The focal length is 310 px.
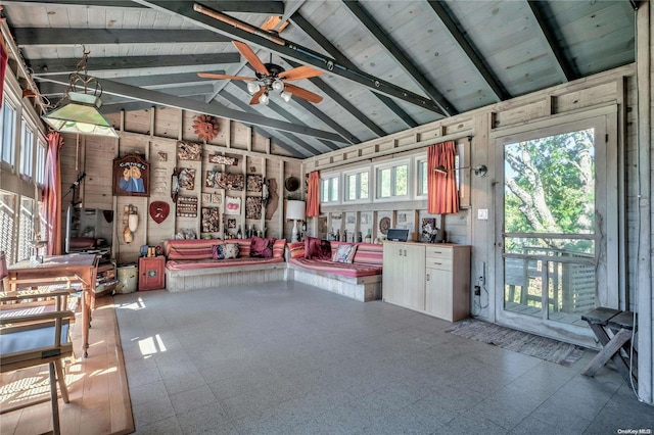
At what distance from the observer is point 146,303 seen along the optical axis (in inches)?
187

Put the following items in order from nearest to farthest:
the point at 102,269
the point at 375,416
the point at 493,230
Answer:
the point at 375,416, the point at 493,230, the point at 102,269

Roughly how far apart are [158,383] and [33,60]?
3.81 m

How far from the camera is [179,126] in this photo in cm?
659

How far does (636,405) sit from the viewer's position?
2.20 metres

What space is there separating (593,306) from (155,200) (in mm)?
7061

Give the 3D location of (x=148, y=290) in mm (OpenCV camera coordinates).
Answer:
(-3236, 1326, 5676)

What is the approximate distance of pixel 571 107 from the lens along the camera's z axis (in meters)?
3.53

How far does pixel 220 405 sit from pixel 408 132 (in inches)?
191

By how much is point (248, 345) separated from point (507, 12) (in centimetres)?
418

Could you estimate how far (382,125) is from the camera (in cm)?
574

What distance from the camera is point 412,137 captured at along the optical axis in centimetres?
543

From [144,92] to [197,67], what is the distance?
3.05ft

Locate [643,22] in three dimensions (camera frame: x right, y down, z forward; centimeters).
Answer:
(232, -143, 230)

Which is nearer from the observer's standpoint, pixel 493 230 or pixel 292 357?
pixel 292 357

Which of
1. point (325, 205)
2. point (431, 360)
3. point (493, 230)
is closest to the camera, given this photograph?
point (431, 360)

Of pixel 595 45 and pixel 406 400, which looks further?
pixel 595 45

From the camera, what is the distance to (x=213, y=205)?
6.92 m

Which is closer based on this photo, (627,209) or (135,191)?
(627,209)

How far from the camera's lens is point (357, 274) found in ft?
16.5

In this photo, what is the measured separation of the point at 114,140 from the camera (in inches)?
235

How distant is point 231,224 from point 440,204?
4.60 meters

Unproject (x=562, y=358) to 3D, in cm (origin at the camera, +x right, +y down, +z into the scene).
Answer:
(225, 135, 298)
